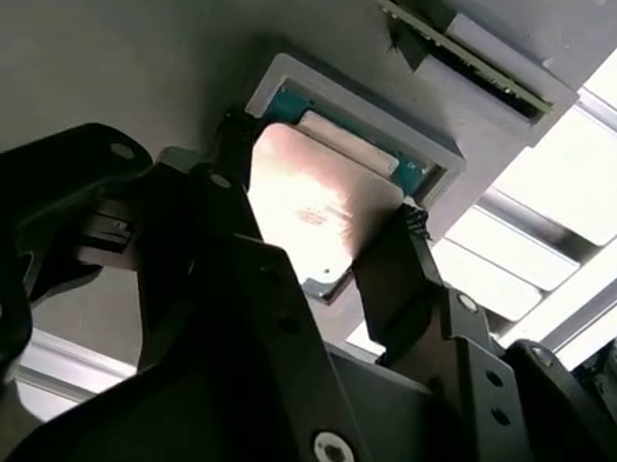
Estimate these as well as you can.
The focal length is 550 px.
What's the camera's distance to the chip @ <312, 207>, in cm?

Estimated at 14.5 cm.

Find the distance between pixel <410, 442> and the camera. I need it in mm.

I'd say 79 mm.

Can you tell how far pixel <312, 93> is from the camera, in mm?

It's roughly 134 mm from the lens.

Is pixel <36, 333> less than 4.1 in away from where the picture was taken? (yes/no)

no

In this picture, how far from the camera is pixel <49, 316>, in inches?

Approximately 7.5 in.

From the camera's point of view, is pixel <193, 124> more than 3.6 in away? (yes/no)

yes

